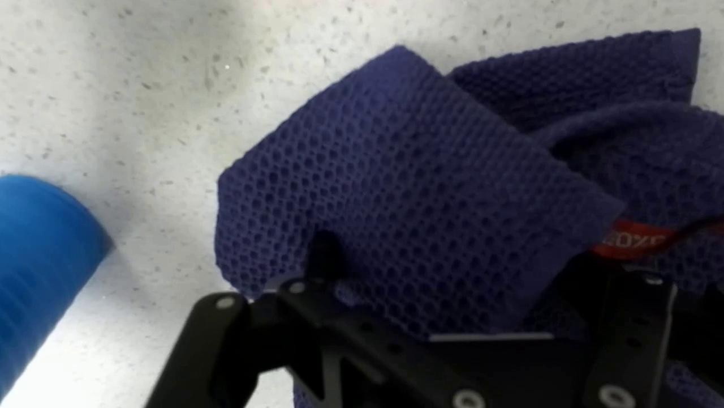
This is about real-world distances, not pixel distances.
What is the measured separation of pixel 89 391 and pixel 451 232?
26.2 centimetres

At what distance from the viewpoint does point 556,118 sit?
137mm

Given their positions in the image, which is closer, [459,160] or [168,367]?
[168,367]

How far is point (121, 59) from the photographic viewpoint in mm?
146

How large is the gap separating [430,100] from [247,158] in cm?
6.7

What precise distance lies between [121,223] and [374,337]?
14.9 centimetres

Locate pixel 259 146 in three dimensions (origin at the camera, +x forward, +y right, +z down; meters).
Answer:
(0.145, -0.037, -0.018)

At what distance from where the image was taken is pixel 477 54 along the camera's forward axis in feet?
0.444

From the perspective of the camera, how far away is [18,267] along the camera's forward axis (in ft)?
0.480

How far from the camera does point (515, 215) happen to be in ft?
0.376

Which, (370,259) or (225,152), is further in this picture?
(225,152)

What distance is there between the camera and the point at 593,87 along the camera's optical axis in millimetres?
132

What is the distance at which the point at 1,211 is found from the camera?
0.154 meters

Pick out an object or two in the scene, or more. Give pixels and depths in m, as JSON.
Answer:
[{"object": "cup", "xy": [42, 269], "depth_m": 0.154}, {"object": "cloth", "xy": [406, 175], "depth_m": 0.123}]

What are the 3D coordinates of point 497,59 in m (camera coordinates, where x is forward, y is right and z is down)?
(0.134, 0.043, -0.045)

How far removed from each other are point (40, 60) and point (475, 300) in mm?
172

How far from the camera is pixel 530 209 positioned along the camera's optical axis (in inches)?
4.47

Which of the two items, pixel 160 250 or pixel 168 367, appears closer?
pixel 168 367
